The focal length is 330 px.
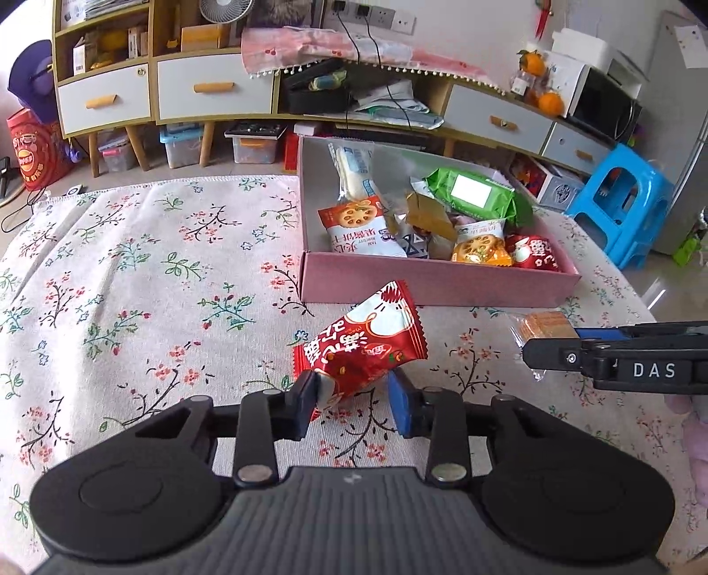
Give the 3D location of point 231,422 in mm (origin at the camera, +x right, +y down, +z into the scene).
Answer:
(-37, 38, 92)

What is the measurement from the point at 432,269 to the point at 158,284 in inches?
7.68

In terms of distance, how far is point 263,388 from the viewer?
0.177 metres

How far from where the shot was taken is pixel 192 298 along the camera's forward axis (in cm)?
20.8

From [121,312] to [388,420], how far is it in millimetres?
191

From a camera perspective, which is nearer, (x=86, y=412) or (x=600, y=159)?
(x=86, y=412)

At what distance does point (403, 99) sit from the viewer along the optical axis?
903 millimetres

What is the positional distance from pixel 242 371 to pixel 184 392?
0.037 m

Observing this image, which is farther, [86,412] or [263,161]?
[263,161]

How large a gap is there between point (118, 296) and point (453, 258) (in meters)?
0.257

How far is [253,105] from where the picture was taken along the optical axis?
32.23 inches

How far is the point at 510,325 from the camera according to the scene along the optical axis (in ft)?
0.818

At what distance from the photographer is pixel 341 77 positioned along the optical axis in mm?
781

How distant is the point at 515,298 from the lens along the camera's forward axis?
25.4cm

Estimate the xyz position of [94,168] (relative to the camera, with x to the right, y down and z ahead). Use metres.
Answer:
(-0.914, -0.470, 0.836)

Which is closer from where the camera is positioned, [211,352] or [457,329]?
[211,352]

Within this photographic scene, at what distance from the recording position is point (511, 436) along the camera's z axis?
2.80 inches

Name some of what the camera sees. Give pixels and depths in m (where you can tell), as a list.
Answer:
- red snack packet [361, 347]: 0.146 m
- blue plastic stool [629, 199]
- floral tablecloth [133, 274]: 0.211 m
- pink box [438, 285]: 0.228 m
